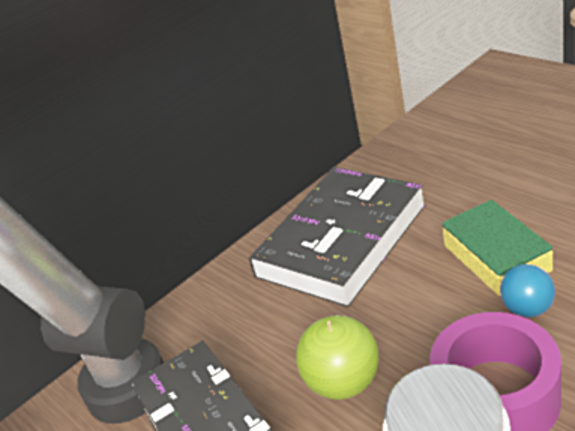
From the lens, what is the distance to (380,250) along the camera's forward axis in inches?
32.31

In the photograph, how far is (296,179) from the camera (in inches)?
57.28

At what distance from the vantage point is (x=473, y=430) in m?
0.486

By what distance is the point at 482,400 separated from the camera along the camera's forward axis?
50.2 centimetres

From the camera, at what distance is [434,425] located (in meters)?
0.495

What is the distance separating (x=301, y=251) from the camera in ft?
2.701

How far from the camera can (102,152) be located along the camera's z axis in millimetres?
1138
